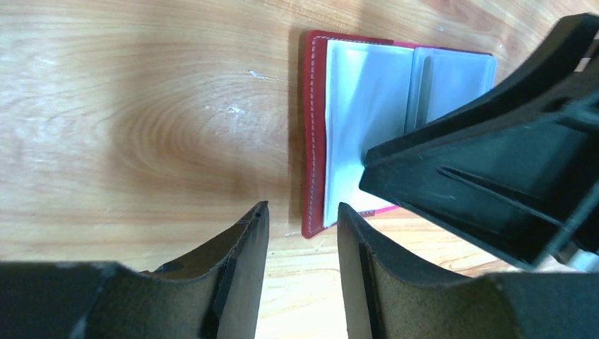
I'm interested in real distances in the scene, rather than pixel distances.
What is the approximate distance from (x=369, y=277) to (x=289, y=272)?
109mm

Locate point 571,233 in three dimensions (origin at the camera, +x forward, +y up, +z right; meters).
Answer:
(0.124, -0.025, 0.109)

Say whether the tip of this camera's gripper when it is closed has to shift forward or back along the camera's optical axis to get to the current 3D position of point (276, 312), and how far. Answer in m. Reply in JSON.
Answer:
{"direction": "forward", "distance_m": 0.032}

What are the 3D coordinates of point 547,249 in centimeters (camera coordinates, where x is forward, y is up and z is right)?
(11.8, -3.0, 9.5)

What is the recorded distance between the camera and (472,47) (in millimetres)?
208

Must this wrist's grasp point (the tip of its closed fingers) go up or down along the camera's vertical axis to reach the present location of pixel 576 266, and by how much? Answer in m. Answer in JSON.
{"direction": "down", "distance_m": 0.020}

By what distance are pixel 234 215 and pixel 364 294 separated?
87mm

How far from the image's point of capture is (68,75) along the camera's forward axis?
10.5 cm

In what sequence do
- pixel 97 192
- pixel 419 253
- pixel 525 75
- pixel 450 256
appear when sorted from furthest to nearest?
pixel 450 256, pixel 419 253, pixel 525 75, pixel 97 192

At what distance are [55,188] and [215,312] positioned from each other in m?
0.094

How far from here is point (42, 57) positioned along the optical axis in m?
0.100

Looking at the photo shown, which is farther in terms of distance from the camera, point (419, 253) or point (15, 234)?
point (419, 253)

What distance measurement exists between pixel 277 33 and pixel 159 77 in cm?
5.5

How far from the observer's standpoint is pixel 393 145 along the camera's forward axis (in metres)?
0.158

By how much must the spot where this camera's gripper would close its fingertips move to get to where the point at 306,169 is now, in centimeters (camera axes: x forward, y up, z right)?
(1.3, 1.9, 0.2)

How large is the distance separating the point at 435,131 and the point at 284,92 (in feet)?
0.257

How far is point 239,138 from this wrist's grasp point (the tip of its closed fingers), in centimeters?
4.5

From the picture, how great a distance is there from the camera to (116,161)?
119 millimetres

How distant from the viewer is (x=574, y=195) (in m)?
0.112

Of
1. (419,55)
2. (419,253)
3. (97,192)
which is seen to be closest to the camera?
(97,192)

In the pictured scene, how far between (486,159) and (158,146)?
135 mm

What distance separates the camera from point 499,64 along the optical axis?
0.228 m

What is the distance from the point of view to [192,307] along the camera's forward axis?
0.161 feet

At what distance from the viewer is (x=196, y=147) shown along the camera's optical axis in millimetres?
133

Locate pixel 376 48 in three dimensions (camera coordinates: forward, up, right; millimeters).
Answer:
(158, 65, 37)

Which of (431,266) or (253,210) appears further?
(253,210)
